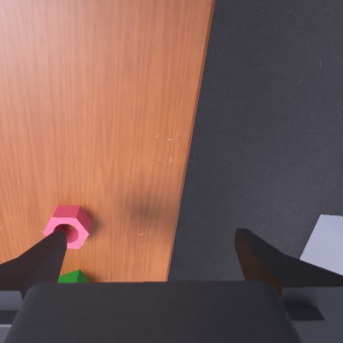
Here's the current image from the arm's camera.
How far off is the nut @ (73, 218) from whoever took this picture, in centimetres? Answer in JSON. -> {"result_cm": 17.2}
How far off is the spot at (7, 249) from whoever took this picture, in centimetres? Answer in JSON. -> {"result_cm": 19.8}
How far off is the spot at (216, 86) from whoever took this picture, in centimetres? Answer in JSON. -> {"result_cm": 91.5}
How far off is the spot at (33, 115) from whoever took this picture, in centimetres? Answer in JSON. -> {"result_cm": 15.4}
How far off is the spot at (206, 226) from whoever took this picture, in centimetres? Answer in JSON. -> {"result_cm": 118.1}
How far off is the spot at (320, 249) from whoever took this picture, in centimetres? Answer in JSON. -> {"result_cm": 117.0}
